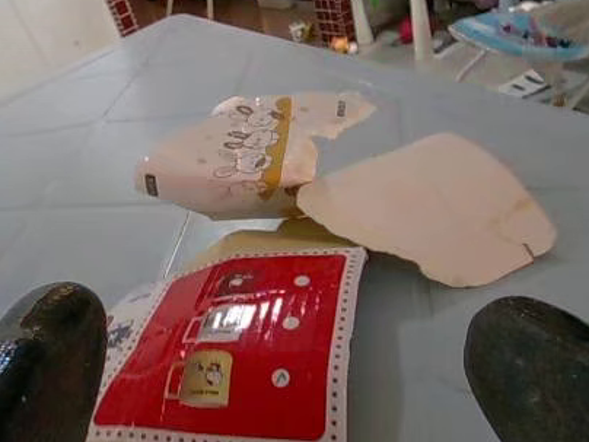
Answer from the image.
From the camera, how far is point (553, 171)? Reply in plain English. About 10.1 inches from the camera.
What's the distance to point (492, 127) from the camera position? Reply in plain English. Depth: 11.8 inches.
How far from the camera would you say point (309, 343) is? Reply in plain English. Somewhere near 7.0 inches.
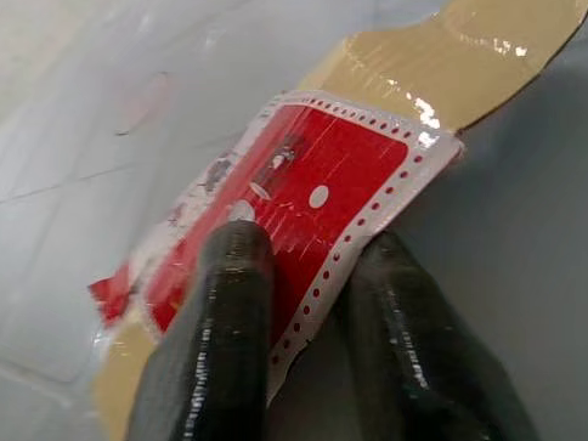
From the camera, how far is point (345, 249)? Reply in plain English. About 3.4 inches from the camera.
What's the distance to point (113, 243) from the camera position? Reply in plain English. Depth: 7.8 inches.
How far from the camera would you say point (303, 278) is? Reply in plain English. Somewhere near 3.5 inches.
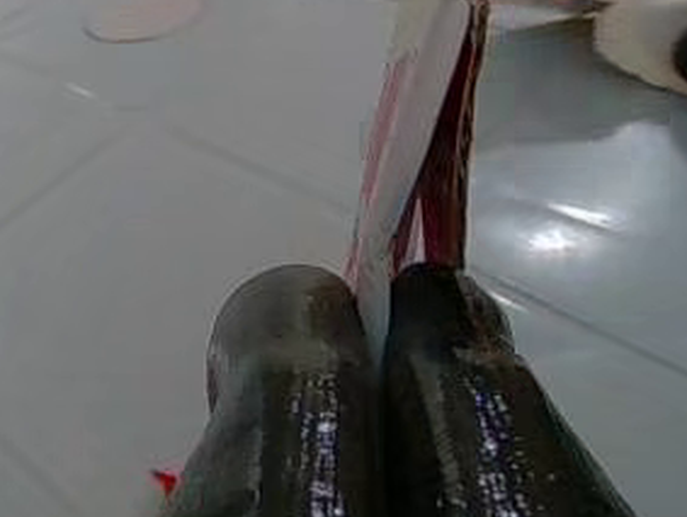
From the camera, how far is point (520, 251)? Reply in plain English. About 9.5 inches from the camera.
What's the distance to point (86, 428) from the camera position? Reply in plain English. Depth: 8.3 inches.
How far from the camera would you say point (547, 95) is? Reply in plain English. Somewhere near 11.5 inches.
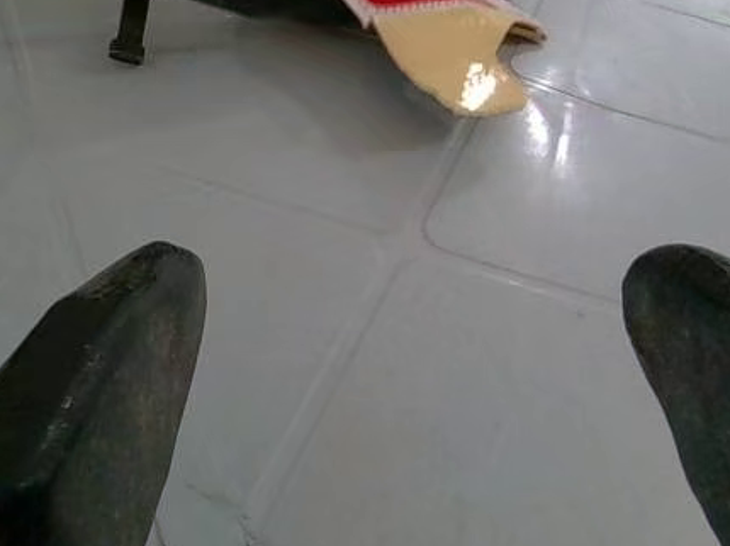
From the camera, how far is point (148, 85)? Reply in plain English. About 9.3 inches from the camera.
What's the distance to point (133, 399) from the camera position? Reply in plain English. Depth: 2.9 inches.
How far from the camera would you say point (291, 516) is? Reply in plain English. Somewhere near 6.0 inches.
